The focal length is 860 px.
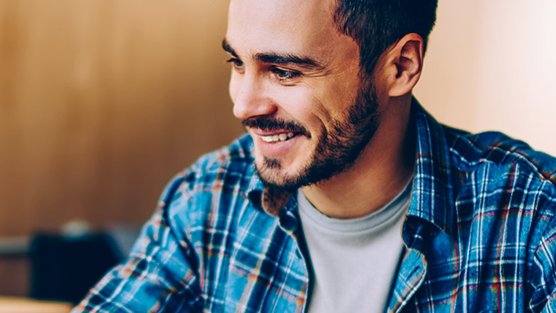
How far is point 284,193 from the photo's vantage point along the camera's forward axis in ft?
4.21

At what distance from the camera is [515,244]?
1148 mm

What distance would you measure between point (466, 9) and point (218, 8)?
1.65 meters

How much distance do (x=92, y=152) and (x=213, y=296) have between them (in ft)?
7.22

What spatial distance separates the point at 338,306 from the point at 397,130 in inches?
10.7

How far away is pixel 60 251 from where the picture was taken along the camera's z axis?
9.74ft

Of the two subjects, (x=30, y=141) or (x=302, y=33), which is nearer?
(x=302, y=33)

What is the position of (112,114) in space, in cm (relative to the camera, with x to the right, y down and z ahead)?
(-67, -17, 344)

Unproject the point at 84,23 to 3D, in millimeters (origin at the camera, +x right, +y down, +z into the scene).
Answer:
(-758, -520, 3343)

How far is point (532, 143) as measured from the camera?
518 cm

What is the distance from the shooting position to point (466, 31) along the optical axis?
15.7 ft

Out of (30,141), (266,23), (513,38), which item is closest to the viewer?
(266,23)

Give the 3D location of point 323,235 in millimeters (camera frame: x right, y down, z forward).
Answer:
(66, 116, 1273)

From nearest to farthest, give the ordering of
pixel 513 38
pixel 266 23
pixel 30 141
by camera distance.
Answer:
1. pixel 266 23
2. pixel 30 141
3. pixel 513 38

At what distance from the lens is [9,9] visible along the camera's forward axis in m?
3.12

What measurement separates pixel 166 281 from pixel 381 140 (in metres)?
0.37

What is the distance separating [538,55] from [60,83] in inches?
120

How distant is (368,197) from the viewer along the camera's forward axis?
126cm

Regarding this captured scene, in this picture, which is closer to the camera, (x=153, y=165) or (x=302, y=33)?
(x=302, y=33)

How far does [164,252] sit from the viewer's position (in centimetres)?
130

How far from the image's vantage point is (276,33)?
3.69ft

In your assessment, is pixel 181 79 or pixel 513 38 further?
pixel 513 38

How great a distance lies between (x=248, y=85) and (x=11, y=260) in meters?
2.29
